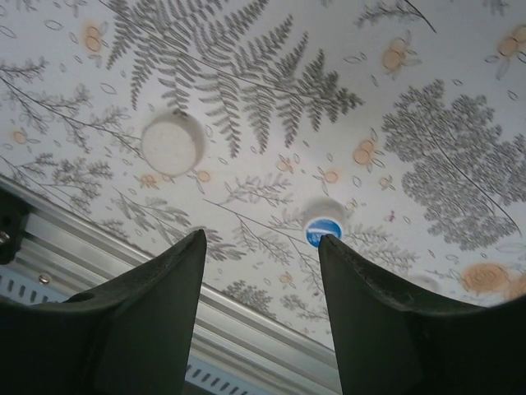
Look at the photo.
how far in front of the tool tip is the round white plastic cap located at (173, 144), along the approach
Options: 3.0 in | 4.3 in
=> 3.0 in
Based on this wrist cam shot, is the round white plastic cap located at (173, 144) left of where the TCP is now?
Options: Yes | No
=> Yes
